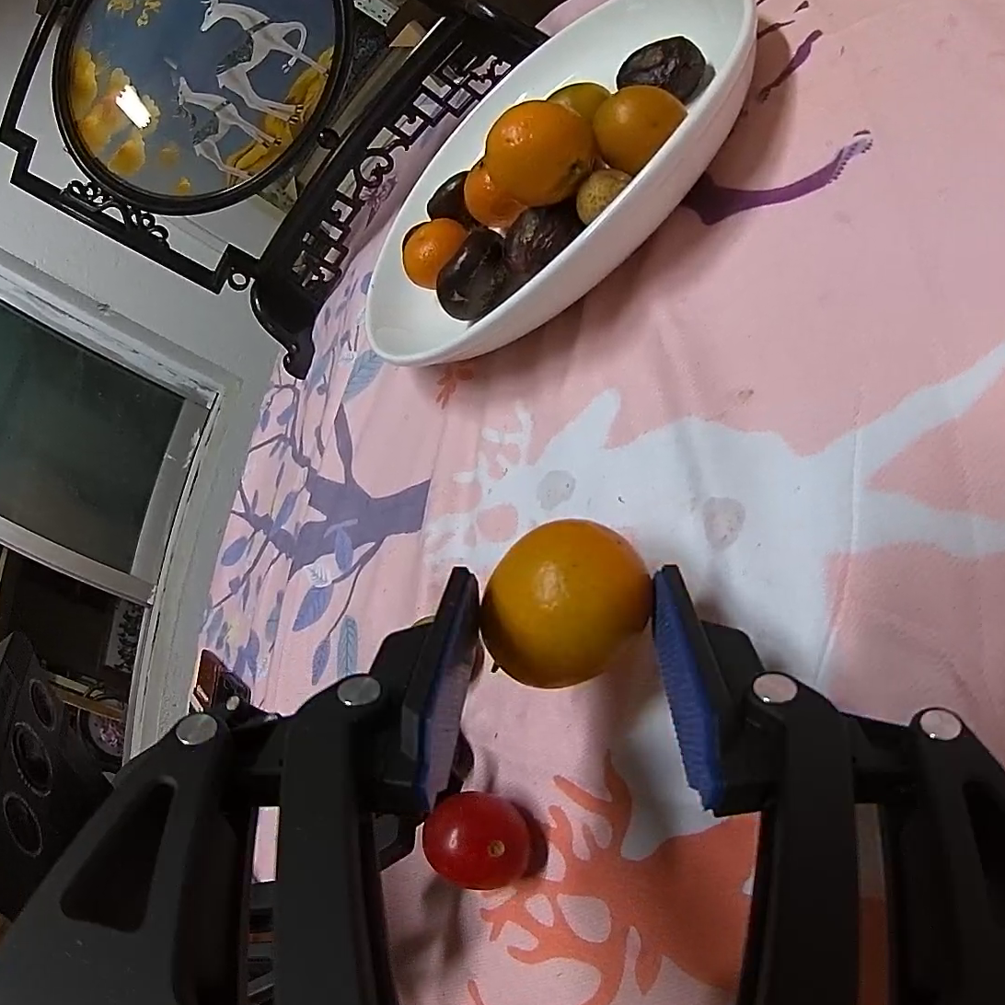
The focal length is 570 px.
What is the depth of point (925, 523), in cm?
9.8
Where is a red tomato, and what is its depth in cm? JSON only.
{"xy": [477, 837], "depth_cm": 11.8}
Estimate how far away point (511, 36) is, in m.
0.363
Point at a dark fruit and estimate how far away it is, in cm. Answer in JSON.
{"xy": [477, 277], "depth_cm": 22.2}
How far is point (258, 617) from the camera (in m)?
0.360
